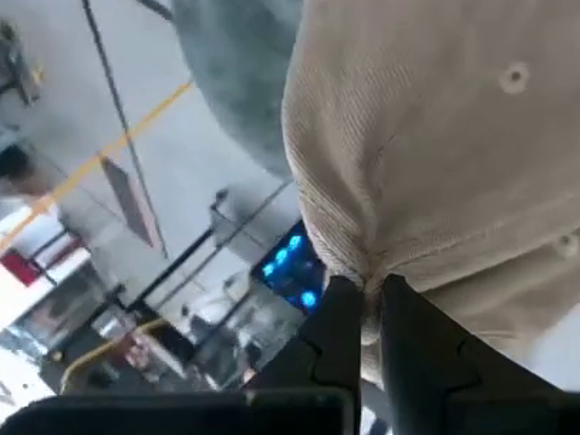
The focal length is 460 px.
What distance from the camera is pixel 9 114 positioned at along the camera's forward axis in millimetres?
4996

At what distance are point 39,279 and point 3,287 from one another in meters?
0.37

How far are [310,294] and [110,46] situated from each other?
1.84 metres

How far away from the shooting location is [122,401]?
0.121 ft

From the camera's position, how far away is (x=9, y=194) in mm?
5767

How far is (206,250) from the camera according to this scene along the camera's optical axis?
11.612 feet

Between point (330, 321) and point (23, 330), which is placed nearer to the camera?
point (330, 321)

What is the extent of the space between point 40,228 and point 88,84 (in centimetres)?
338.3

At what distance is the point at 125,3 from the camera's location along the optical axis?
2317mm

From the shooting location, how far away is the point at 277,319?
2478 millimetres

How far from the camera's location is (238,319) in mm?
2866

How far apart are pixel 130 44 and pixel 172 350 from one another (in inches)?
66.83

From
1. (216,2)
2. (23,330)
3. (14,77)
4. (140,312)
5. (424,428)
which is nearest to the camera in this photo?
(424,428)

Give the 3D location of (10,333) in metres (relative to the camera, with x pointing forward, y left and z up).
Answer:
(5.461, 3.174, -1.321)

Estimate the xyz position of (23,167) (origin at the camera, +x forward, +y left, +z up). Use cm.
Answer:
(587.6, 327.1, 62.4)

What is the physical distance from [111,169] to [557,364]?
369.7cm

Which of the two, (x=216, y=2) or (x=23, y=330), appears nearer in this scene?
(x=216, y=2)

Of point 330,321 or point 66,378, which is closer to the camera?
point 330,321

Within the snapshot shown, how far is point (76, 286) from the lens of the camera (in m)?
5.85

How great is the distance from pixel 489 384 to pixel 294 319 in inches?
92.00

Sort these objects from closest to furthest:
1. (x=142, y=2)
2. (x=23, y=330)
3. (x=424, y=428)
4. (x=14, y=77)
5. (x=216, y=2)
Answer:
1. (x=424, y=428)
2. (x=216, y=2)
3. (x=142, y=2)
4. (x=14, y=77)
5. (x=23, y=330)

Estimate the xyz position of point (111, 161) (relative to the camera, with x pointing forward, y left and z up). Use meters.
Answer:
(4.031, 1.513, 0.481)

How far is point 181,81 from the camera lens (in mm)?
2470
